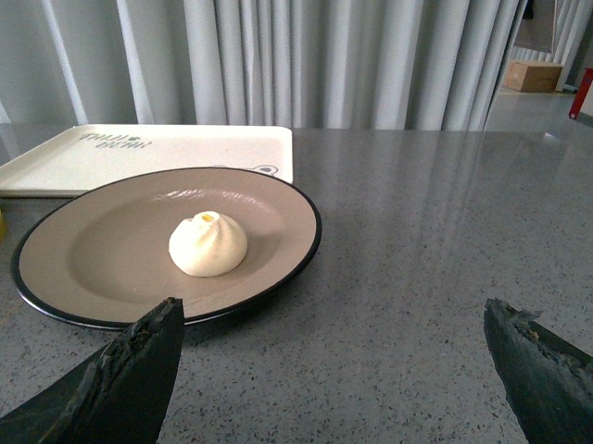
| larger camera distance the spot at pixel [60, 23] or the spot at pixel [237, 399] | the spot at pixel [60, 23] |
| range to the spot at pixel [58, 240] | 11.1 in |
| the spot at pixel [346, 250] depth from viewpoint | 14.0 in |
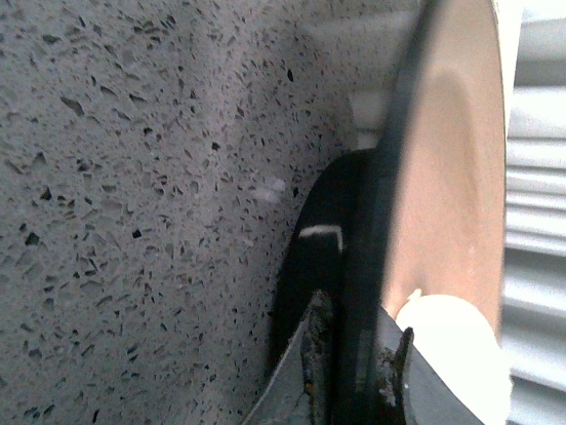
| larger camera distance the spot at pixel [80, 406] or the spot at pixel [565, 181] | the spot at pixel [565, 181] |
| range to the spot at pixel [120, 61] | 3.1 in |
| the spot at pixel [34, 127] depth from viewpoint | 2.7 in |
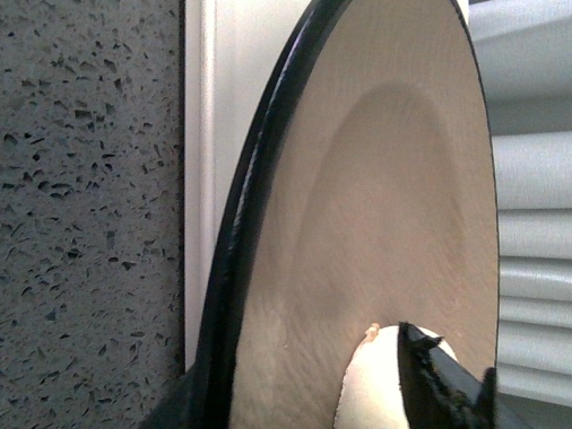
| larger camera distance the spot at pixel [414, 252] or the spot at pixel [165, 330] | the spot at pixel [414, 252] |
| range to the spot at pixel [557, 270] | 13.4 in |
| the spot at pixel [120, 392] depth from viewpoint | 4.1 in |
